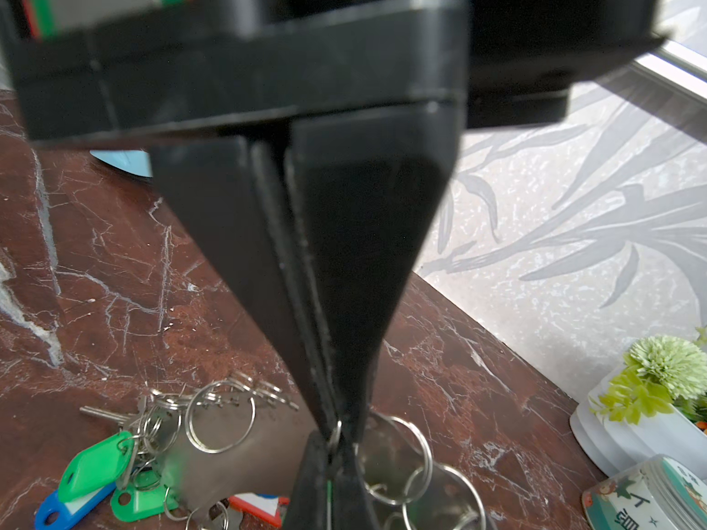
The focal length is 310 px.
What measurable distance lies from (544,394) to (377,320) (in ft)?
1.803

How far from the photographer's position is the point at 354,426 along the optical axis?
78 millimetres

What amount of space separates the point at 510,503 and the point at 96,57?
0.401 meters

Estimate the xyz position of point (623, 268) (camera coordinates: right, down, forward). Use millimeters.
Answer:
(400, 6, 503)

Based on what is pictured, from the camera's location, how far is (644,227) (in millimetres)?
482

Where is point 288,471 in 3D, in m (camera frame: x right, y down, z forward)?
(-0.031, 0.090, 0.140)

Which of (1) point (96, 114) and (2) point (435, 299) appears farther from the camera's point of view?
(2) point (435, 299)

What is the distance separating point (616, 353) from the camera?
53.4cm

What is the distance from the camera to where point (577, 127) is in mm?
479

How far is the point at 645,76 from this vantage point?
439 millimetres

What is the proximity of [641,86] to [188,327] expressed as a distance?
0.610 meters

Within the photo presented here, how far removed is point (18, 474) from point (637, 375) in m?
0.535

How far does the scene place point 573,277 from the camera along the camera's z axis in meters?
0.529

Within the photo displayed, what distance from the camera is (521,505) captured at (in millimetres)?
311

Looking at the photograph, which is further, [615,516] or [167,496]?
[615,516]

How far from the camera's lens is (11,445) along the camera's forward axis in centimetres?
14.9

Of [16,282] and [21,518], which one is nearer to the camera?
[21,518]

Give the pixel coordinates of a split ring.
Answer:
[337, 426]
